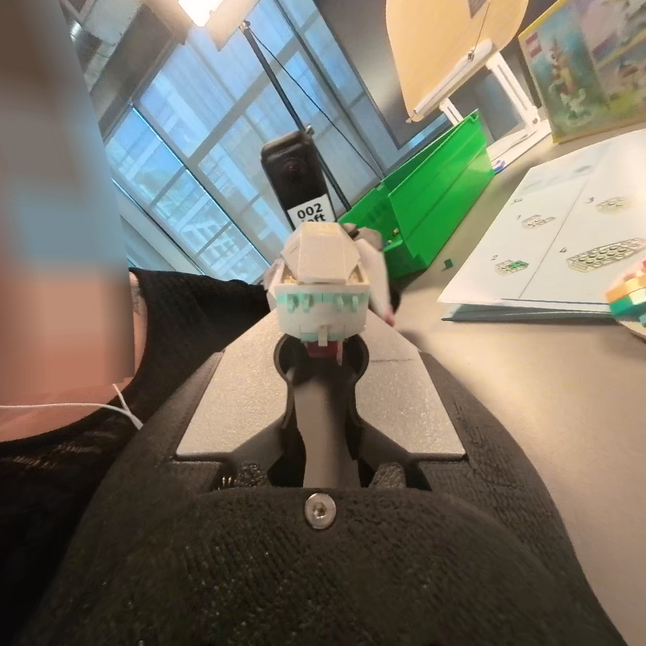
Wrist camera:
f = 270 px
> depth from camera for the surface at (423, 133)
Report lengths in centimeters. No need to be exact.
249 centimeters
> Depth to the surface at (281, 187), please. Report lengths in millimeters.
233 millimeters
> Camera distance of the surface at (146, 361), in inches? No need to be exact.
11 inches
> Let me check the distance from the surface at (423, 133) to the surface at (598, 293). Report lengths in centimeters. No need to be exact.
301 centimeters
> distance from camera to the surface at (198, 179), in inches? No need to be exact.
112 inches
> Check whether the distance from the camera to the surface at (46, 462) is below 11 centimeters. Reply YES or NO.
NO
